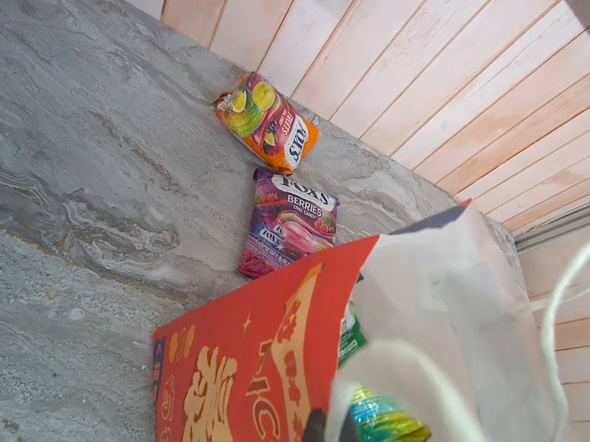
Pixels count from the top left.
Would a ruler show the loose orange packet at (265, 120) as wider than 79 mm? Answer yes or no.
yes

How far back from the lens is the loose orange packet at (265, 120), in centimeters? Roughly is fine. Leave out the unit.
43

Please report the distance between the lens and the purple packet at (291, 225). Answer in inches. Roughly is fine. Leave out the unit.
16

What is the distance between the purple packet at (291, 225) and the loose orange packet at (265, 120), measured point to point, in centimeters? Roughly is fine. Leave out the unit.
14

